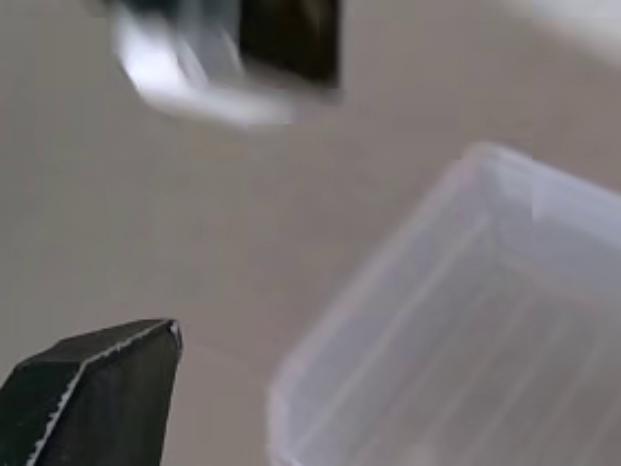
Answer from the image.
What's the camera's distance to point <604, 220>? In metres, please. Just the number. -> 0.273
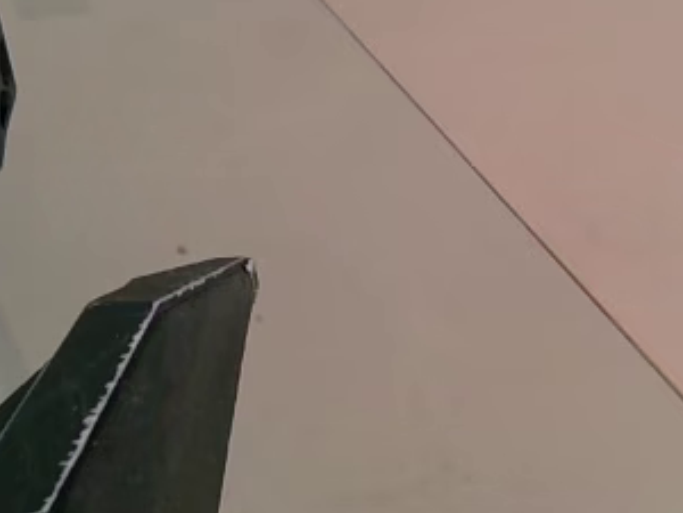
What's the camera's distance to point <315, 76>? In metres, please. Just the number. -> 0.527
